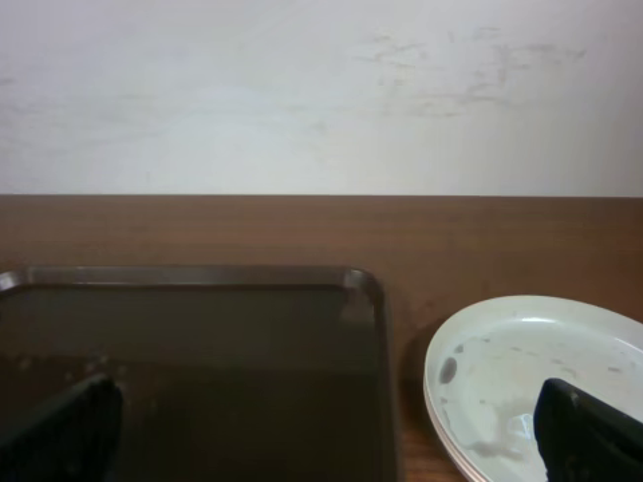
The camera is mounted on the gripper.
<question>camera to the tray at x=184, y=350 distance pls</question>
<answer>about 35.8 centimetres</answer>
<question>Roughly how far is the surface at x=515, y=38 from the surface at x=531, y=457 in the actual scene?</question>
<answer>about 46.5 centimetres</answer>
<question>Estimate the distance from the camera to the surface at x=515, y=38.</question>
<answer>about 51.3 centimetres</answer>
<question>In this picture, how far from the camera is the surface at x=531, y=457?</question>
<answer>about 25.3 centimetres</answer>
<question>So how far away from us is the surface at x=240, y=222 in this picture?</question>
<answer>about 56.8 centimetres</answer>
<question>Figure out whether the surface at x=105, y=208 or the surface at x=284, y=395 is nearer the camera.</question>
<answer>the surface at x=284, y=395</answer>
